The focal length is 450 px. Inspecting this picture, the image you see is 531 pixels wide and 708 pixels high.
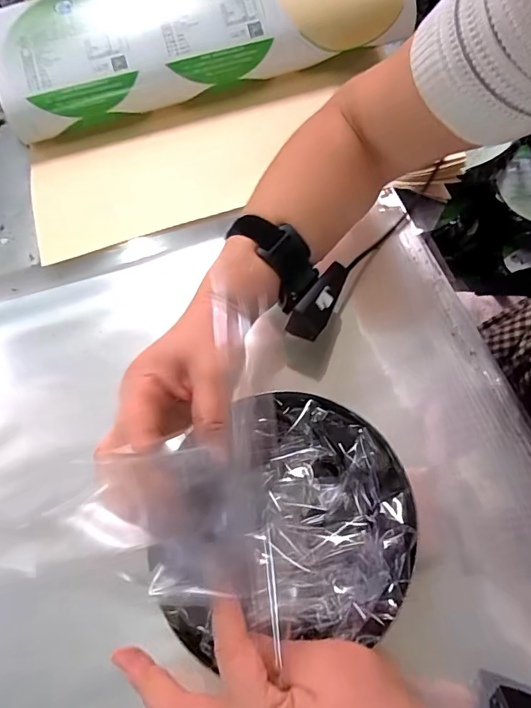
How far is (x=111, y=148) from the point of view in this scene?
1.762 feet

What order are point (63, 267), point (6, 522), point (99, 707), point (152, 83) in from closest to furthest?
point (99, 707) → point (6, 522) → point (63, 267) → point (152, 83)

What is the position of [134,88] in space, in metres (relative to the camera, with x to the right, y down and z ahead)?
(-0.151, -0.307, 0.521)

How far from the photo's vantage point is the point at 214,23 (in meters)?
0.508

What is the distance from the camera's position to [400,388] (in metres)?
0.497

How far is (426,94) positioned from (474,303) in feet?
0.854

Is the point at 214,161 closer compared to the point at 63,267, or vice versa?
the point at 63,267

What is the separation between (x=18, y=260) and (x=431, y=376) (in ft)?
1.539

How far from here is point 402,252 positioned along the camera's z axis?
45.1cm

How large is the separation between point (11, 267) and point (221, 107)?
308 millimetres

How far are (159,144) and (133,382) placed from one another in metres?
0.375

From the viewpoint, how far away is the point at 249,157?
0.556 metres

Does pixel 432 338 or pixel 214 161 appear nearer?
pixel 432 338

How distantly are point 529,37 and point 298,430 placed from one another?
274mm

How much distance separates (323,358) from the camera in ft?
1.503

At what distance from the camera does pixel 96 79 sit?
1.663 feet

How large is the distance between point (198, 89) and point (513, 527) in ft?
1.910

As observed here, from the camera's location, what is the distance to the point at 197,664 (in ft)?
0.911

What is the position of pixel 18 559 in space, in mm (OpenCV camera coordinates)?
(-202, 168, 382)

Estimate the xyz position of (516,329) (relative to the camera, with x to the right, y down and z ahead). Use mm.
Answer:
(240, -23, 421)

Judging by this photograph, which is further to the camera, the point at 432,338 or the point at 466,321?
the point at 432,338

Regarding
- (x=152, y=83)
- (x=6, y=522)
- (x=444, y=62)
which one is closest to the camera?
(x=444, y=62)

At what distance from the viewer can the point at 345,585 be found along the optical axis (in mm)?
303
